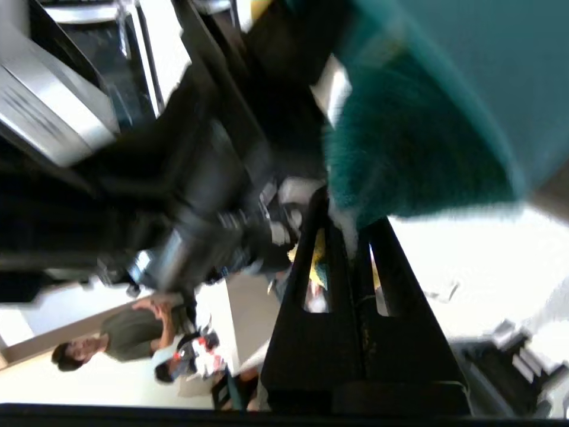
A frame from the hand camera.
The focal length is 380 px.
Q1. Which has the lower depth value, the spot at pixel 12,331 or the spot at pixel 494,289?
A1. spot at pixel 494,289

Q2. Which has the lower depth value, the spot at pixel 213,344 or the spot at pixel 456,255?
A2. spot at pixel 456,255

Q3. Which has the lower depth value, the spot at pixel 510,291 or the spot at pixel 556,217?
A3. spot at pixel 556,217

Q4. Find the depth of the spot at pixel 552,228. I need it in mm. Just the number.
A4. 234

Q5. Say how far the spot at pixel 556,217 is from the spot at pixel 456,255. I need it in mm. Just the number.
A5. 99

